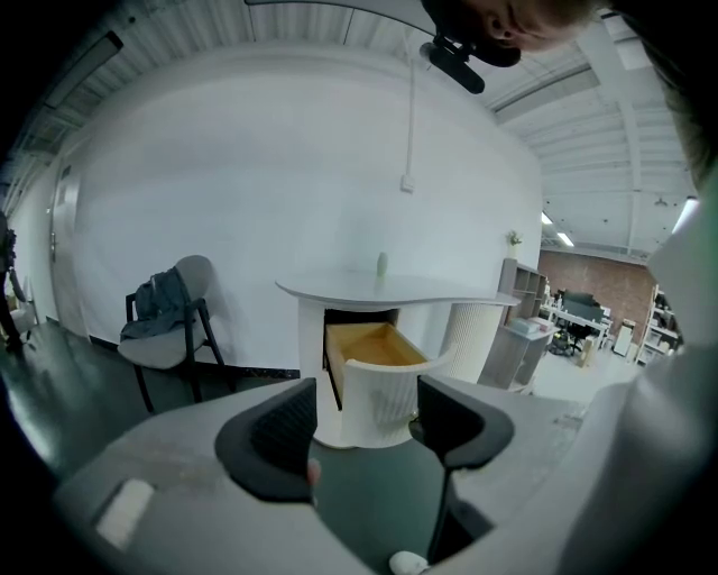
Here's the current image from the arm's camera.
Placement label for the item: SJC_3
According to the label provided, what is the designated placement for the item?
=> SJC_3
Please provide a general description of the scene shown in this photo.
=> The photo is a wide-angle view of an indoor space with white walls, a dark floor and a ribbed ceiling, with a dark gripper in the foreground. A curved white desk stands against the wall with its wooden-lined drawer open, and a chair with a dark garment or bag on it is to the left. On the right, shelving and a work area are visible in the background, and part of a person's head appears at the top.
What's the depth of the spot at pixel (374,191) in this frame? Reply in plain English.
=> Close to 88.4 cm.
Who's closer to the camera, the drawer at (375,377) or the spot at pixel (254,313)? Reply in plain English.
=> It's the drawer at (375,377).
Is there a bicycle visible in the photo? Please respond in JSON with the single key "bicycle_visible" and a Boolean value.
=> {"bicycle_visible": false}
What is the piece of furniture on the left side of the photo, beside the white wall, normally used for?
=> It is a chair, which is normally used for sitting.
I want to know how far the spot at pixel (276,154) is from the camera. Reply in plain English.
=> Approximately 70.4 cm.
